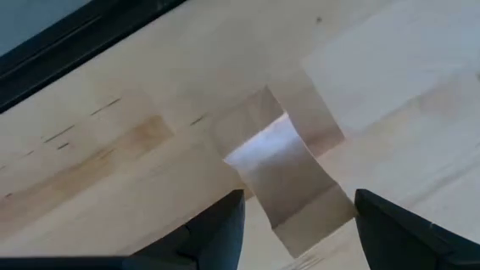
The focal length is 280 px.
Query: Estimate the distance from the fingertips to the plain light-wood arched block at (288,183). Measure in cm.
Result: around 1 centimeter
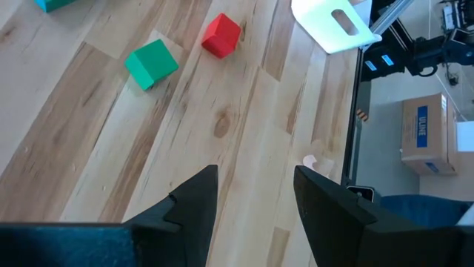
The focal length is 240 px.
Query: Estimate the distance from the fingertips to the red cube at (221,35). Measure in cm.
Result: around 20 centimeters
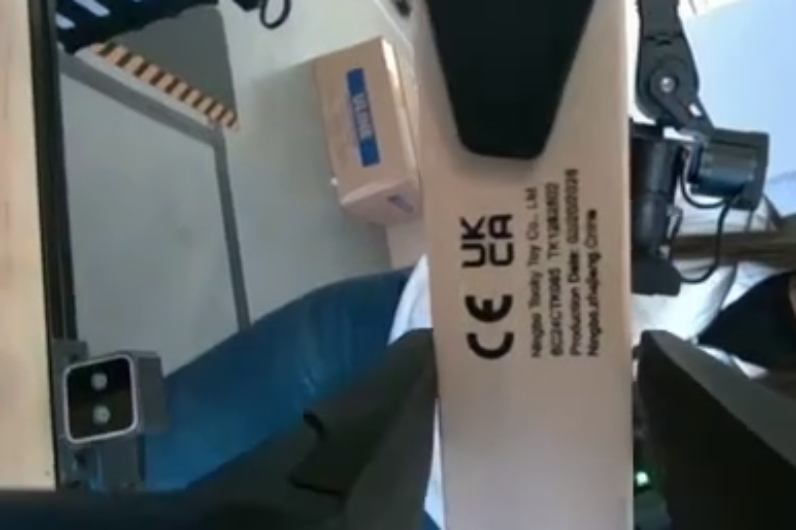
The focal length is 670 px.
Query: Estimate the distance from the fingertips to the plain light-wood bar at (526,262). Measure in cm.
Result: around 2 centimeters
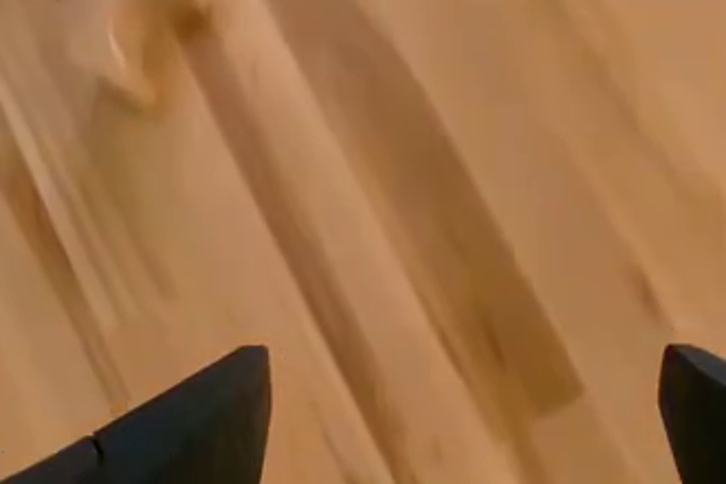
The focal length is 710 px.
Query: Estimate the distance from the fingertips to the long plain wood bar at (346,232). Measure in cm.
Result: around 20 centimeters
